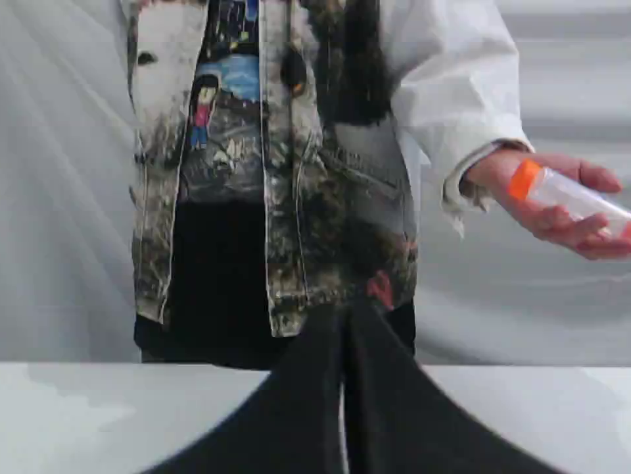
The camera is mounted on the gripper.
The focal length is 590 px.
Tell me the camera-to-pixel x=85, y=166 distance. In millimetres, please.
1215
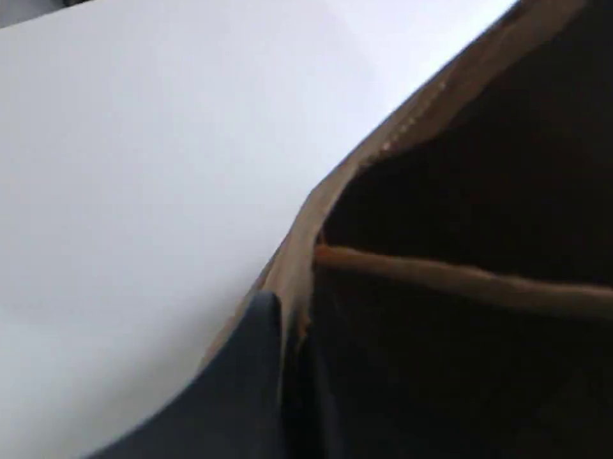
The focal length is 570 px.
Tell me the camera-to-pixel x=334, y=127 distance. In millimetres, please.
457
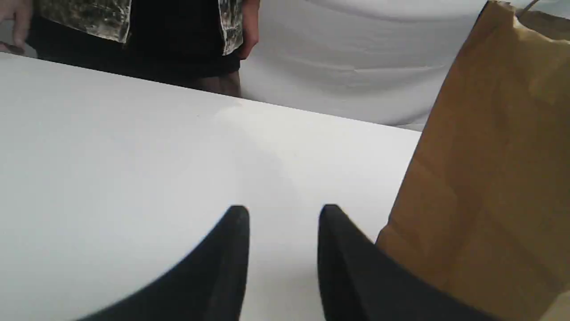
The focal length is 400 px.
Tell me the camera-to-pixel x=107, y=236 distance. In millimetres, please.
362
